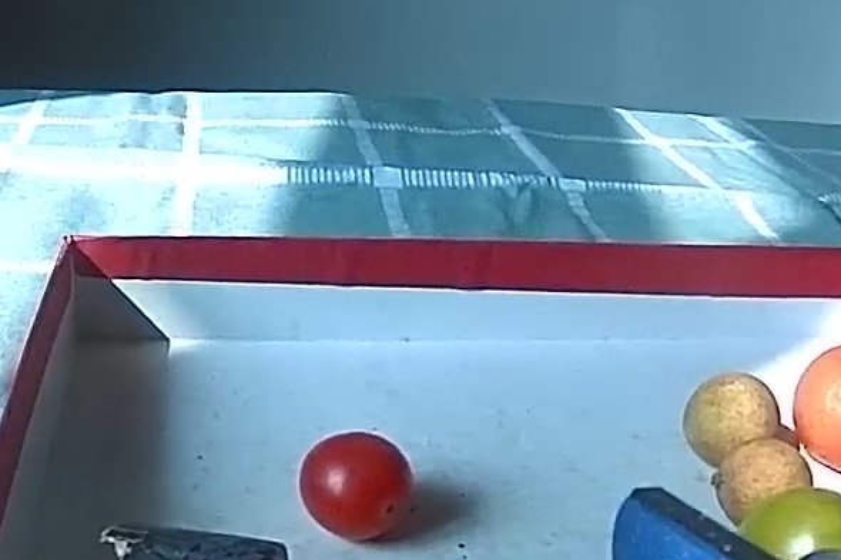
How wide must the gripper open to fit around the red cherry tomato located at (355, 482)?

0.027 m

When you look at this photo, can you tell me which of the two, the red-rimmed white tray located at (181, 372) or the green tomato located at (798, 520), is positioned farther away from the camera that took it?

the red-rimmed white tray

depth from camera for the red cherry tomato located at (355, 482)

0.241 m

